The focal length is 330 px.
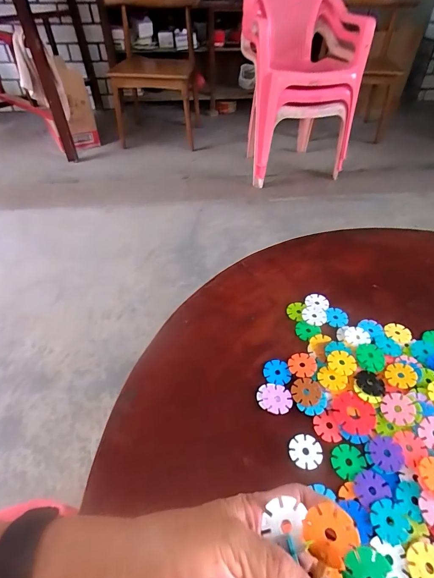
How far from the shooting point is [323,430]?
342mm

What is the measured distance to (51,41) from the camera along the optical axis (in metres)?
1.95

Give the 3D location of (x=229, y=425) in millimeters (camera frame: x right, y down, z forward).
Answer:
(13, 141, 350)

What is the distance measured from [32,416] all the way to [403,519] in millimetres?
889

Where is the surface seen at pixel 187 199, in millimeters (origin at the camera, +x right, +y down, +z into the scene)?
(-138, -420, 1555)

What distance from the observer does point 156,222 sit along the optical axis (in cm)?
149.2

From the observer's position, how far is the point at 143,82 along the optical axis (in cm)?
164.0

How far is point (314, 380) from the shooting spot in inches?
14.76

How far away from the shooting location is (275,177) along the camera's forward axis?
169.2 centimetres

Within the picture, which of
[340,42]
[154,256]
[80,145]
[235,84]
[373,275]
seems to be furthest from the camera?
[235,84]

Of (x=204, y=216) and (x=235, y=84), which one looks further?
(x=235, y=84)

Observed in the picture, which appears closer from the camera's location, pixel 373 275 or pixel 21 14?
pixel 373 275

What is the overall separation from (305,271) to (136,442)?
0.32 meters

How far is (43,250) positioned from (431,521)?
55.49 inches

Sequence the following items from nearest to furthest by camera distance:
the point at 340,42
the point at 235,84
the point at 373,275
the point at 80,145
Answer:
the point at 373,275 → the point at 340,42 → the point at 80,145 → the point at 235,84

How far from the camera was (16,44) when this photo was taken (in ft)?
4.73

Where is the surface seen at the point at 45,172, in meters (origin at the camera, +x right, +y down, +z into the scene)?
(-0.884, -0.604, 1.723)

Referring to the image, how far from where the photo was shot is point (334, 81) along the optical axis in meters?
1.26

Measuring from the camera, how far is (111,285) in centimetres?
124.3

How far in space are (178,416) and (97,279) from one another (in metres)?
1.01

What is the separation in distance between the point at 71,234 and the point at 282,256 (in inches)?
44.34

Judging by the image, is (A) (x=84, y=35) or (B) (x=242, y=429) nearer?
(B) (x=242, y=429)

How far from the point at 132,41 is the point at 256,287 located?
6.569 feet
